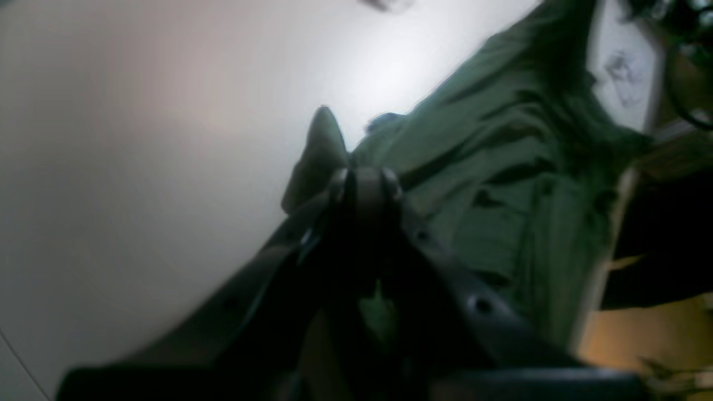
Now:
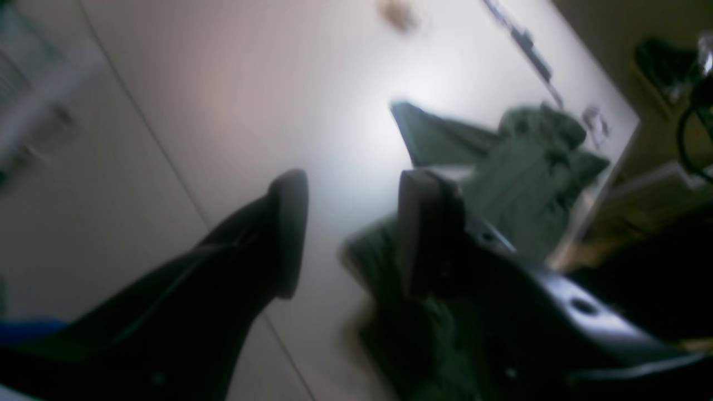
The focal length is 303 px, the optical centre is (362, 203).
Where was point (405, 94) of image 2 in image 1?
[383, 101]
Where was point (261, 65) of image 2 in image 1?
[143, 118]
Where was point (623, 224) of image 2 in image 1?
[643, 177]
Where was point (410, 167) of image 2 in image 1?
hidden
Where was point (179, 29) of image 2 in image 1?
out of view
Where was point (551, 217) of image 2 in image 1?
[588, 231]
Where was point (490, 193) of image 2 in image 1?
[511, 221]
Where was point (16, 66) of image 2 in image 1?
out of view
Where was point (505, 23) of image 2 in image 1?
out of view
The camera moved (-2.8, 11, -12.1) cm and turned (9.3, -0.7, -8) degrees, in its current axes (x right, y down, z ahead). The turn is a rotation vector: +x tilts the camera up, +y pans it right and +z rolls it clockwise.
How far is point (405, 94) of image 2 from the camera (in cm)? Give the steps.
Match in image 1: (383, 101)
Lens distortion: small
Without the rotation = (383, 101) rotated by (-9.3, 0.7, 8) degrees = (396, 157)
Disparity in y = 157 - 94 = 63 px
Pixels from centre = 157 - 203 = -46 px
Depth = (focal length * move down - pixels from centre * move ahead) / disparity = (303 * 11 - (-46) * (-12.1)) / 63 = (3333 - 556.6) / 63 = 2776.4 / 63 = 44.1 cm
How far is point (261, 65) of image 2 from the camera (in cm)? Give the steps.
Match in image 1: (143, 118)
Lens distortion: small
Without the rotation = (143, 118) rotated by (-9.3, 0.7, 8) degrees = (167, 142)
Disparity in x = 167 - 261 = -94 px
Pixels from centre = 167 - 362 = -195 px
Depth = (focal length * move right - pixels from centre * move ahead) / disparity = (303 * (-2.8) - (-195) * (-12.1)) / (-94) = (-848.4 - 2359.5) / (-94) = -3207.9 / (-94) = 34.1 cm
